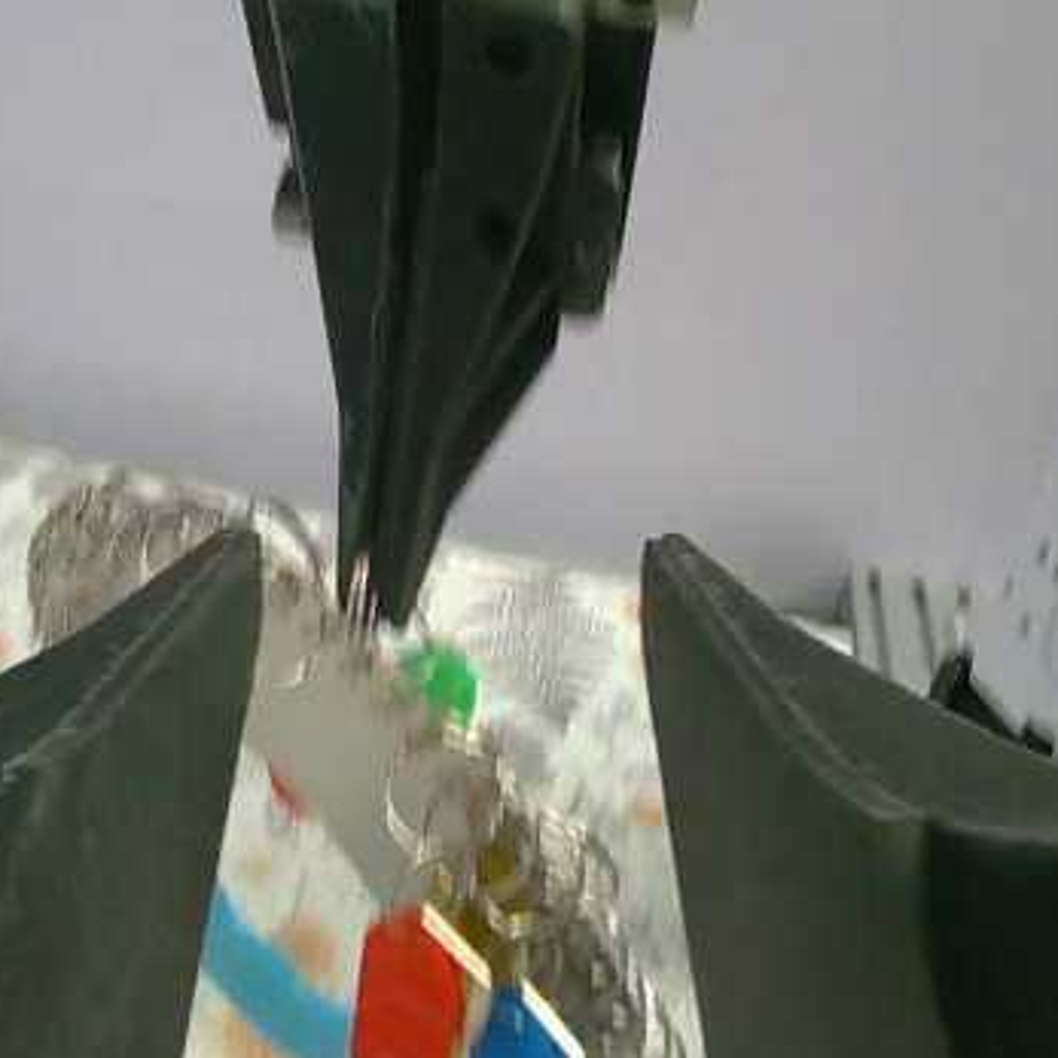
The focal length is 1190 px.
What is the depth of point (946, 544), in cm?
80.0
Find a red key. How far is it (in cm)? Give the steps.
Location: (410, 1019)
Edges: (354, 1009), (464, 1017)
Size in the image = sqrt((464 - 354)^2 + (1017 - 1009)^2) = 110 px
Physical size: about 1.8 cm
Depth = focal length * physical size / size in the image = 1190 * 1.8 / 110 = 19.5 cm
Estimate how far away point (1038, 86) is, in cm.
67.3
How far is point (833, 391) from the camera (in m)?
0.77
